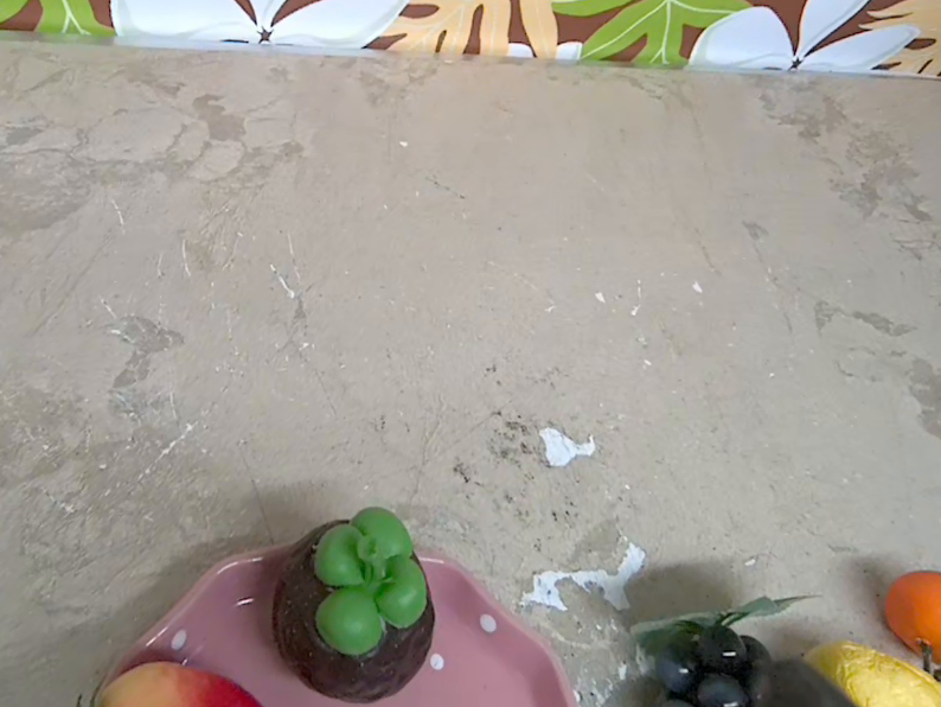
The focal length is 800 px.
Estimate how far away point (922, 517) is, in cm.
42.7
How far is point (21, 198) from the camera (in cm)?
46.2
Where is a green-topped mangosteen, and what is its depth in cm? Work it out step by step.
Location: (353, 612)
Edge pixels: (275, 642), (426, 582)
Size in the image = sqrt((426 - 275)^2 + (642 - 582)^2) = 162 px
Physical size: about 5.9 cm
Depth = focal length * physical size / size in the image = 800 * 5.9 / 162 = 29.1 cm
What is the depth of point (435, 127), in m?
0.574
